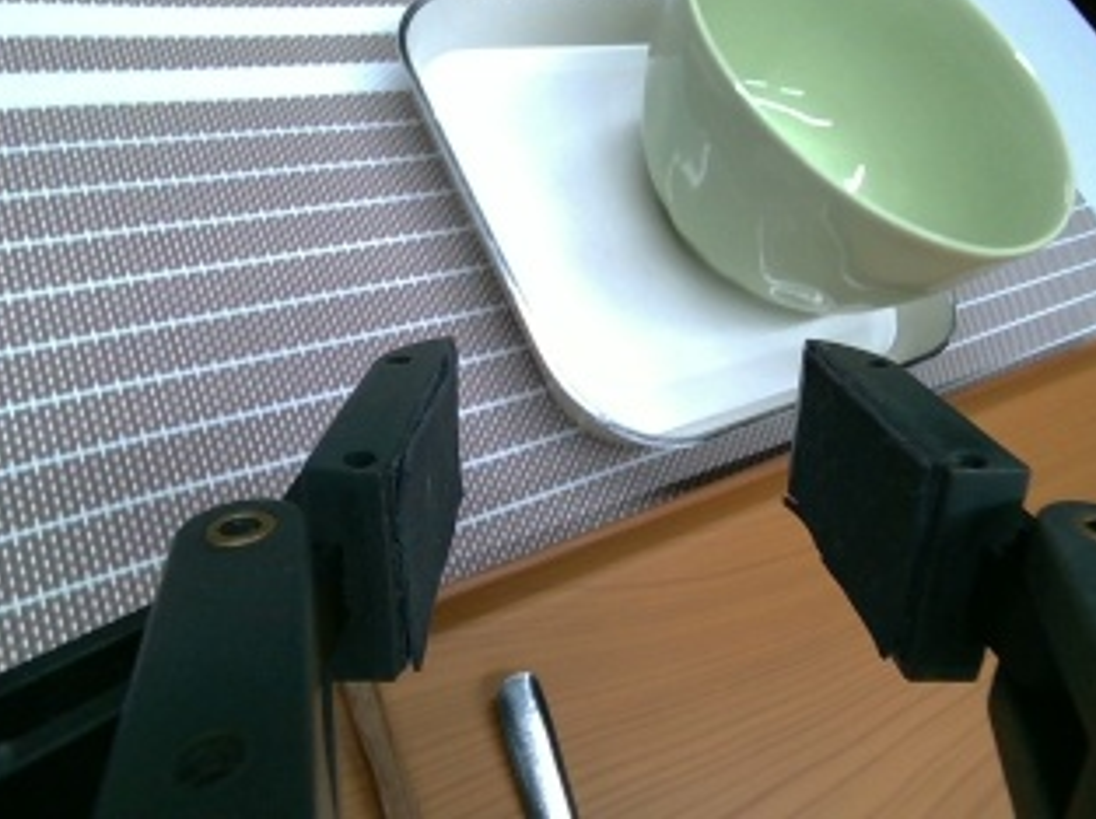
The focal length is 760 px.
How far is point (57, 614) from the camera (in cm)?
13.6
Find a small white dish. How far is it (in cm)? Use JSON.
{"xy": [667, 355], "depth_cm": 21.0}
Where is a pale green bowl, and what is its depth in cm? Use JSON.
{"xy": [859, 162], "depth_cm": 25.8}
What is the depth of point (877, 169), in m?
0.254
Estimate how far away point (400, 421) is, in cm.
8.2
